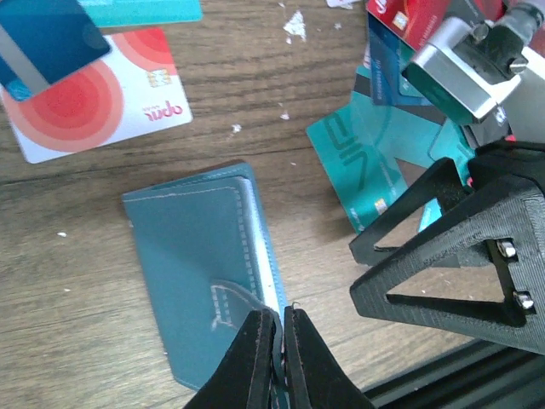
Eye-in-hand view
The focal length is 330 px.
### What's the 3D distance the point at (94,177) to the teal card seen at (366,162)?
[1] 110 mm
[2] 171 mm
2

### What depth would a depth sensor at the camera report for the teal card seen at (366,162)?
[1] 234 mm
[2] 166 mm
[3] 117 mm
1

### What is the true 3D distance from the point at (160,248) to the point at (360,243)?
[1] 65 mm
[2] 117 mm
2

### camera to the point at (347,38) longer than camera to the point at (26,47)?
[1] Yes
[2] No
1

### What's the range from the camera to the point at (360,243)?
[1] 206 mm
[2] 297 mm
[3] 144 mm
1

